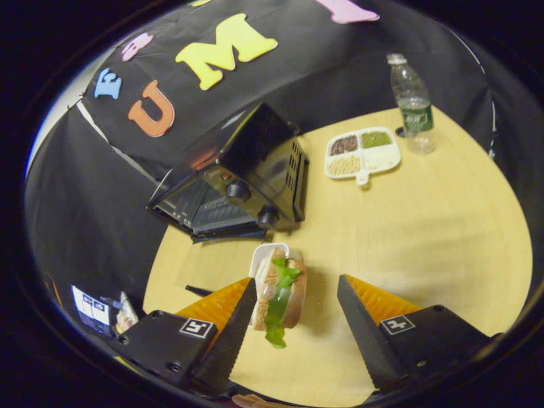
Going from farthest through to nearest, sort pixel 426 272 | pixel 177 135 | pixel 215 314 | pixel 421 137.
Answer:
pixel 177 135
pixel 421 137
pixel 426 272
pixel 215 314

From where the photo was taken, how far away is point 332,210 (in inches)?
12.20

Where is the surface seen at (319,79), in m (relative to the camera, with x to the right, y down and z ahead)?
(0.137, -0.449, 0.429)

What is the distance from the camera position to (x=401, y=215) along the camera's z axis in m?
0.23

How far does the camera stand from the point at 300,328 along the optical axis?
8.29 inches

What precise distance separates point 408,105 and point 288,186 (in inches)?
10.47

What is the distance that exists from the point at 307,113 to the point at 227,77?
0.33 m

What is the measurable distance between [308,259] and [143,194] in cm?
96.4

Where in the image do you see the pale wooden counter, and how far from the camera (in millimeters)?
(433,226), 179 millimeters

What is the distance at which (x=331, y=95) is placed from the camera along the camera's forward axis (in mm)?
470

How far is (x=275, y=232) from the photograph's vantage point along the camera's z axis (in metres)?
0.36

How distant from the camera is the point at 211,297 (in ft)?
0.34

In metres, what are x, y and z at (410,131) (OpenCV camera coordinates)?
(0.237, -0.147, 0.225)

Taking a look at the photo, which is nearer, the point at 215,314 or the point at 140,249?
the point at 215,314

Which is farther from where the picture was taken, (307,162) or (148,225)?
(148,225)

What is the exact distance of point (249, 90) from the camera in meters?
0.52

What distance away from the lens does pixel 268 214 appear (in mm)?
293

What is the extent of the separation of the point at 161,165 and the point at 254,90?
0.65 meters
